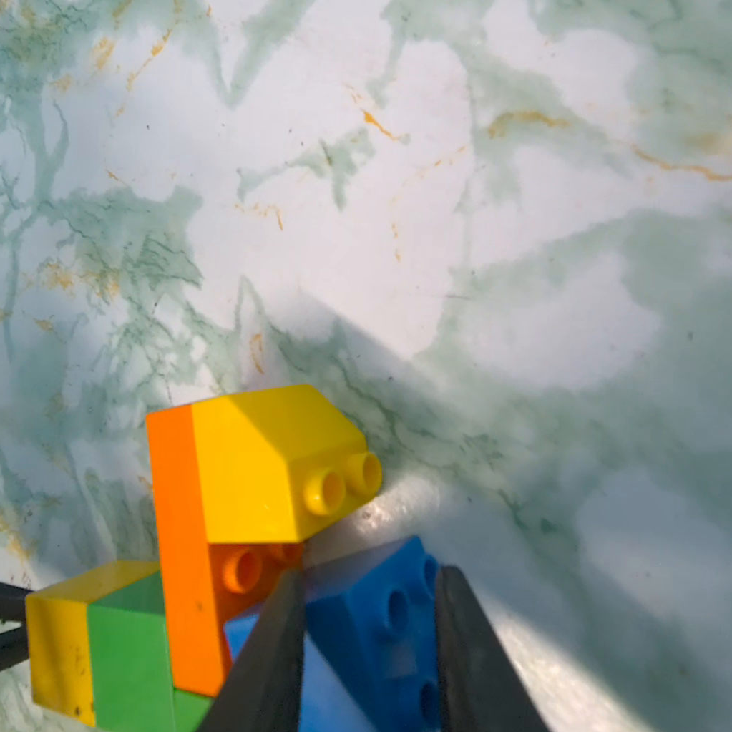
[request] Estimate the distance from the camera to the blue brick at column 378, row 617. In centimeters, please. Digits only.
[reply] 9.0
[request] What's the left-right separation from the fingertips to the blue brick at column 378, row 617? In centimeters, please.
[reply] right: 0.4
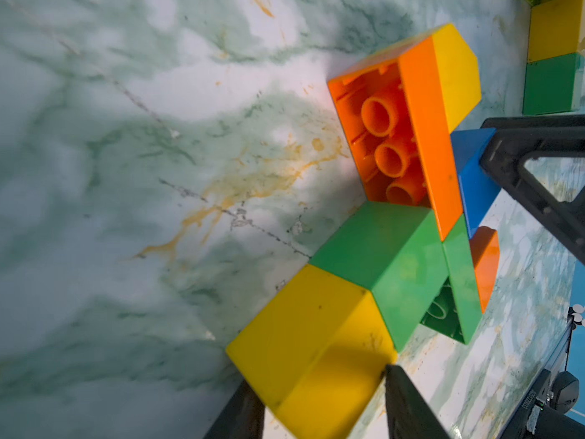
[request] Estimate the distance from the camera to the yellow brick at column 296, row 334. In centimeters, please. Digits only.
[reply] 8.3
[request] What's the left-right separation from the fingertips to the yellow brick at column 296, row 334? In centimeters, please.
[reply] left: 0.7
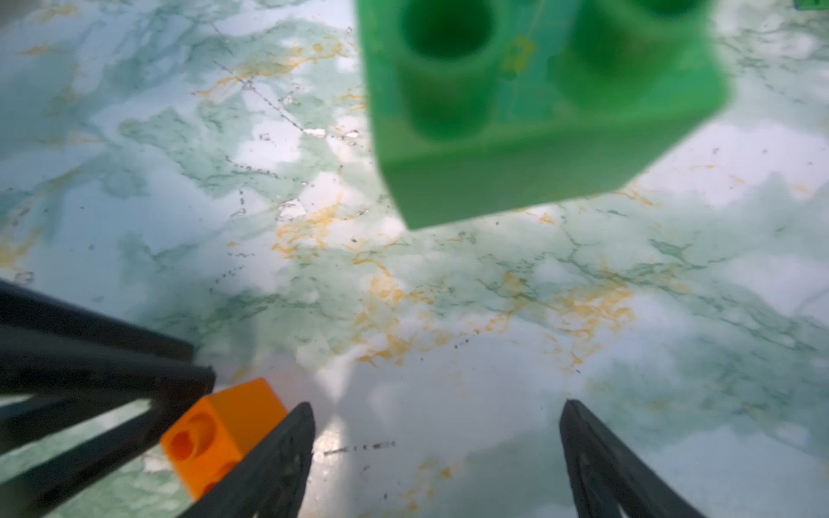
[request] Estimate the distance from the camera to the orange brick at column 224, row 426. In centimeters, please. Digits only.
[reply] 8.7
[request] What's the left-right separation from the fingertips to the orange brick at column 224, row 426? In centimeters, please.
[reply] left: 6.2
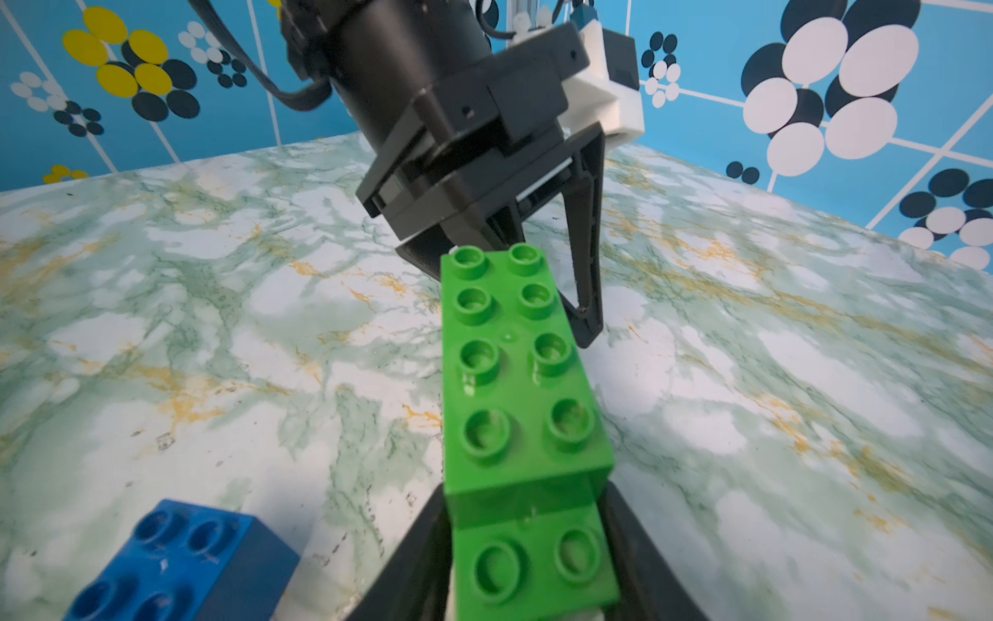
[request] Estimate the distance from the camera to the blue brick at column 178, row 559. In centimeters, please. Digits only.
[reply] 9.7
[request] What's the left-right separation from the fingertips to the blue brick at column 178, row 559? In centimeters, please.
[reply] left: 9.5
